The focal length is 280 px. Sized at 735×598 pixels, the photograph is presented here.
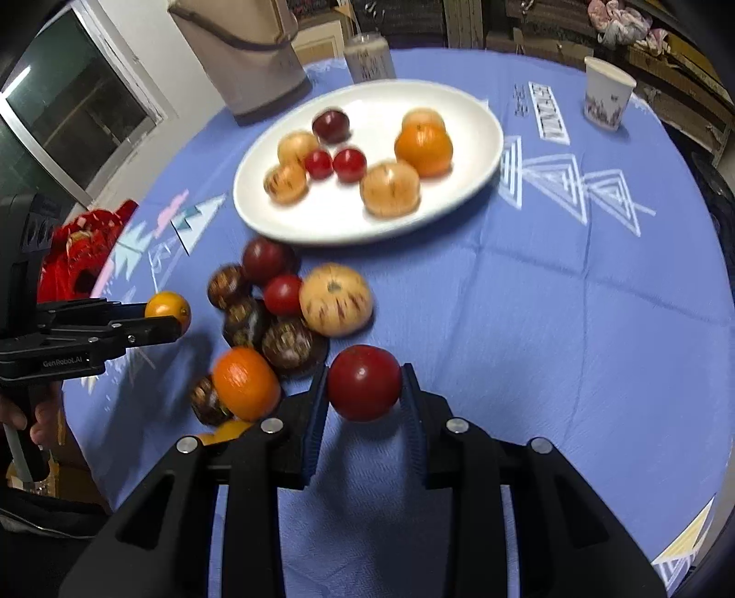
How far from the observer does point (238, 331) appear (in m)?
0.184

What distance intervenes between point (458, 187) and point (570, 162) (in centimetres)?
13.7

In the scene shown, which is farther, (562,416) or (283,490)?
(283,490)

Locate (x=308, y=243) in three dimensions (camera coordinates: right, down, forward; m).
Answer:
(-0.035, -0.039, 0.179)

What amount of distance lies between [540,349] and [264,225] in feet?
0.702

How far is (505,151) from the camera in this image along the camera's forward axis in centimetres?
21.8

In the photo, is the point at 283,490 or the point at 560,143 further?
the point at 560,143

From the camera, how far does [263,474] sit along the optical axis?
5.6cm

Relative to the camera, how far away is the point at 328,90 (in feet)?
1.220

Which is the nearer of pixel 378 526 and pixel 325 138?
pixel 378 526

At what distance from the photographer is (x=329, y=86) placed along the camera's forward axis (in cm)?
37.9

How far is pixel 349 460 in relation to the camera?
150 millimetres

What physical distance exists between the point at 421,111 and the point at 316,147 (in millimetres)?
107

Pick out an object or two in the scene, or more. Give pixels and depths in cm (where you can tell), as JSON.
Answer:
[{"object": "red bag", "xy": [82, 257]}, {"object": "red tomato", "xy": [364, 382], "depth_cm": 10.5}]

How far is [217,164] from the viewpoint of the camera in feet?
1.162

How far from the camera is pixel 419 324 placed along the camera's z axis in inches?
6.85

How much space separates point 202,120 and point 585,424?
1.668 m

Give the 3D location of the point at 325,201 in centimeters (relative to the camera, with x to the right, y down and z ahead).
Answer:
(-3.2, -8.8, 23.2)
